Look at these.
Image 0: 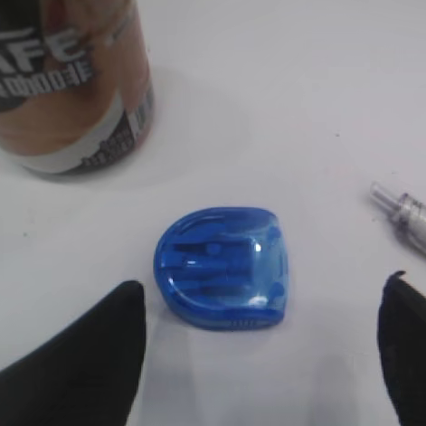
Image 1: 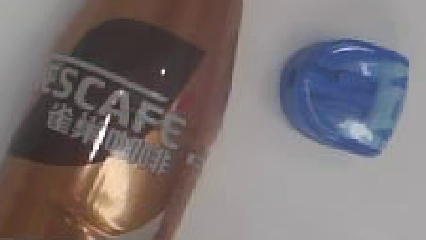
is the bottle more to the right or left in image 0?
left
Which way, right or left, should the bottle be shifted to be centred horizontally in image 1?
right
